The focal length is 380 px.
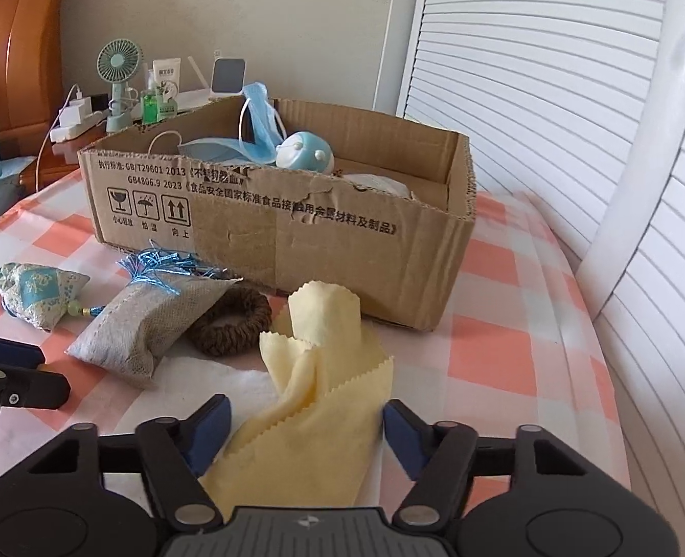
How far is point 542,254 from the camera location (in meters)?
0.329

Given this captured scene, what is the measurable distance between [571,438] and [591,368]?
6.9 cm

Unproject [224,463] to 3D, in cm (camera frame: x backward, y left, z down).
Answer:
(-11.7, 4.1, 6.4)

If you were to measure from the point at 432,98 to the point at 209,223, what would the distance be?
0.702 metres

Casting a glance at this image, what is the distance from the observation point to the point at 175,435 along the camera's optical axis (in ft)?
0.288

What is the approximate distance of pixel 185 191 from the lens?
0.198 meters

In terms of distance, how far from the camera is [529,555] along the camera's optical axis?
0.045 m

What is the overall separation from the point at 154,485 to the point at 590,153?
465 millimetres

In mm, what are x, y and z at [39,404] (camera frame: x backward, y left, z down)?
(-122, 134, 53)

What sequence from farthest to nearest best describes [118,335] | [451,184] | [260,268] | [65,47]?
[65,47], [451,184], [260,268], [118,335]

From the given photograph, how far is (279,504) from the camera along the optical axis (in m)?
0.117

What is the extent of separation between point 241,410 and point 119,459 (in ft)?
0.265

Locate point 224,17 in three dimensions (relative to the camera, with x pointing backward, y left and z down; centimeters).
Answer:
(-73.8, 26.7, -64.5)

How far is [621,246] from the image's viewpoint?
274 mm

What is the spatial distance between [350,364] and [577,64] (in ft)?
1.455

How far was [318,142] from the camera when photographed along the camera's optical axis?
0.972ft

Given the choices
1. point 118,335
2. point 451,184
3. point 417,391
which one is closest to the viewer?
point 118,335

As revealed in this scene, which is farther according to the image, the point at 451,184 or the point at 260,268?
the point at 451,184

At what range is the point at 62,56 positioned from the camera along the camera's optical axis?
2.171 feet

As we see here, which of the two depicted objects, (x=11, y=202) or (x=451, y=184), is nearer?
(x=451, y=184)

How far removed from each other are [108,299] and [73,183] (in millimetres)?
221

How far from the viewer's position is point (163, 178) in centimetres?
19.6

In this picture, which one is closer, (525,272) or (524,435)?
(524,435)
